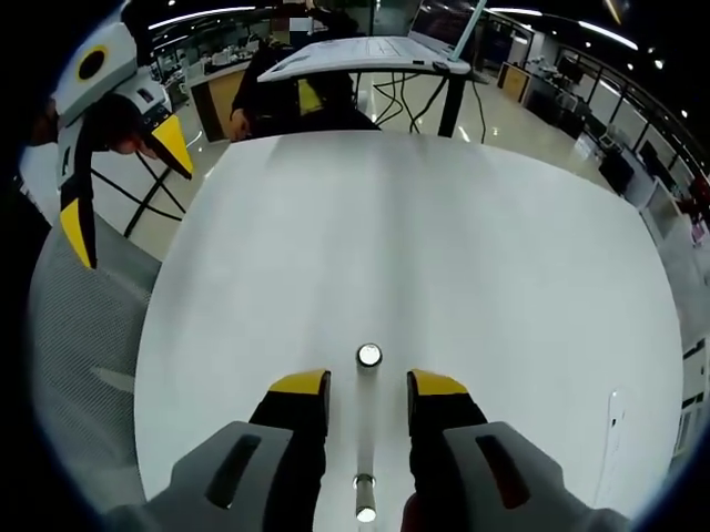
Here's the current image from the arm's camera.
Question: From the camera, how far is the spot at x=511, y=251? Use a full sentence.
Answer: The depth of the spot at x=511, y=251 is 23.2 cm.

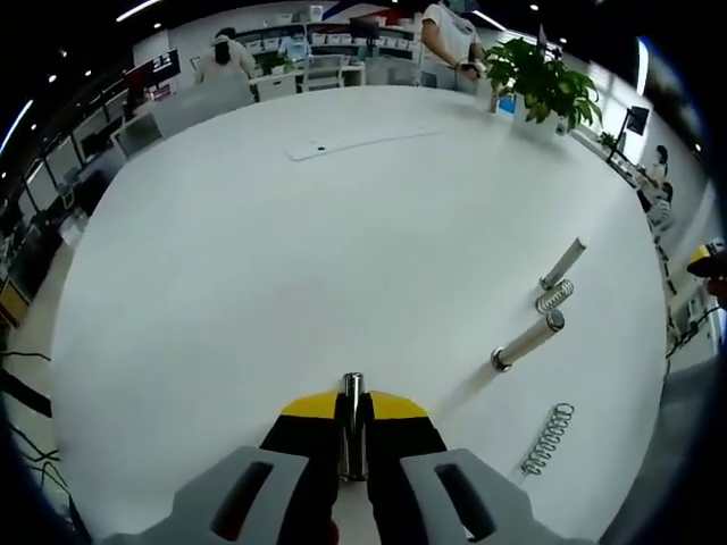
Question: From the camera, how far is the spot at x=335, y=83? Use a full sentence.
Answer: The depth of the spot at x=335, y=83 is 205.3 cm.

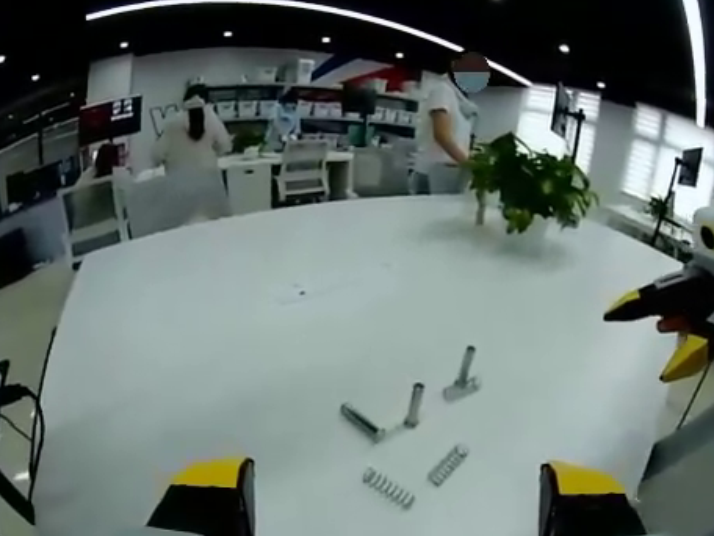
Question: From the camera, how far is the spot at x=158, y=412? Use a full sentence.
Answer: The depth of the spot at x=158, y=412 is 31.5 cm.

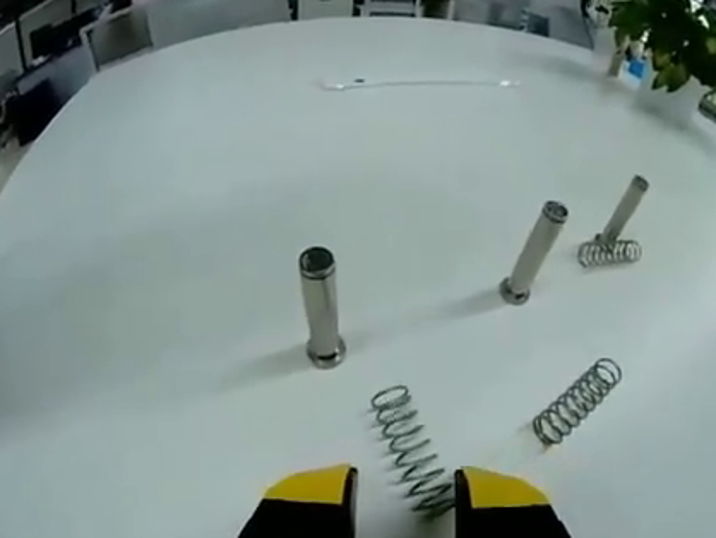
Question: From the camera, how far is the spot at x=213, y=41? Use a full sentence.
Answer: The depth of the spot at x=213, y=41 is 65.8 cm.

